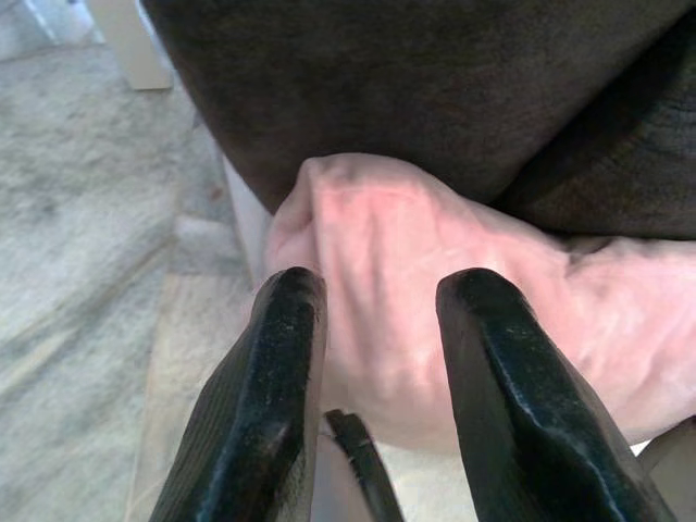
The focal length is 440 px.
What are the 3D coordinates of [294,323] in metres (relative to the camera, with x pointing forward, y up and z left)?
(0.070, -0.010, 0.009)

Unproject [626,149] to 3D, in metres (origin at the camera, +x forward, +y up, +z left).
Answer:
(0.214, 0.055, -0.135)

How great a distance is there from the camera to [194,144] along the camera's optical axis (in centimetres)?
57.4

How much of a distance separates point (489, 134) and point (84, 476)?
51.2cm

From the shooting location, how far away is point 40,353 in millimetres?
486

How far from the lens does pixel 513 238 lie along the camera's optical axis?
24.7cm

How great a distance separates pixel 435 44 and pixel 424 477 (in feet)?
1.539

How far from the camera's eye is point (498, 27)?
17.6 centimetres

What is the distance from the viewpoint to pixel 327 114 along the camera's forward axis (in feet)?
0.752

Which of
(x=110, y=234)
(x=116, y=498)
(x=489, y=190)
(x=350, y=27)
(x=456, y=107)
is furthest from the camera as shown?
(x=110, y=234)

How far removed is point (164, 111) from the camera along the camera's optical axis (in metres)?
0.582

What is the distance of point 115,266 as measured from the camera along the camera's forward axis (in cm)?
52.2

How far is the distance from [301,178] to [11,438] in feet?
1.512

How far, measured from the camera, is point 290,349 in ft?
0.212

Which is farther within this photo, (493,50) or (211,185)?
(211,185)

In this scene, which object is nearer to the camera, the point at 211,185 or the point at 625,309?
the point at 625,309

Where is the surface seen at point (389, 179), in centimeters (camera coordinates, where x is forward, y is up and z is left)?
(21.7, 4.0, -1.9)

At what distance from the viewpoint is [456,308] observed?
86mm

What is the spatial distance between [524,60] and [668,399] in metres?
0.220

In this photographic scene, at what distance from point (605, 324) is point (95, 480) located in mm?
503

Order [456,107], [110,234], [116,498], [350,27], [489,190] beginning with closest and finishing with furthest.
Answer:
[350,27] → [456,107] → [489,190] → [116,498] → [110,234]

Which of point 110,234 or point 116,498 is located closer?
point 116,498

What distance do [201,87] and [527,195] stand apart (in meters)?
0.214
